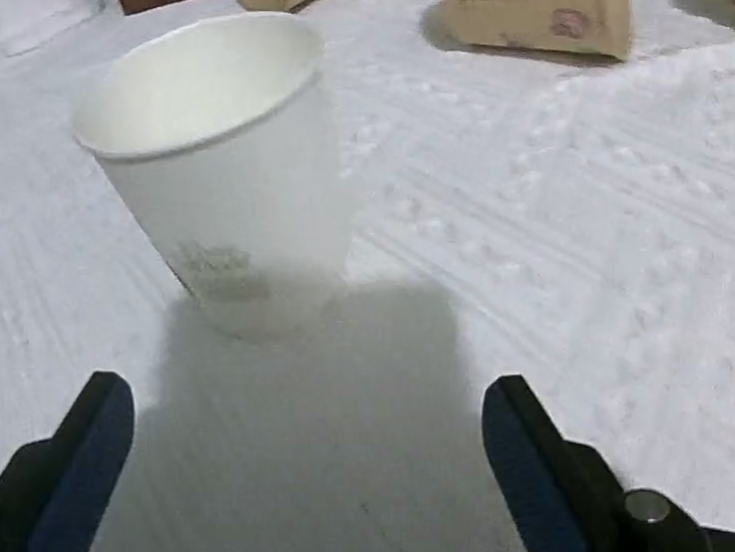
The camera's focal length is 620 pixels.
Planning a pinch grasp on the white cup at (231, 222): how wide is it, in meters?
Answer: Close to 0.060 meters.
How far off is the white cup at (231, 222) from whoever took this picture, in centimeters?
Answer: 15.6 centimeters or so.
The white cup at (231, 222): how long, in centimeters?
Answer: About 9.6 centimeters, I think.
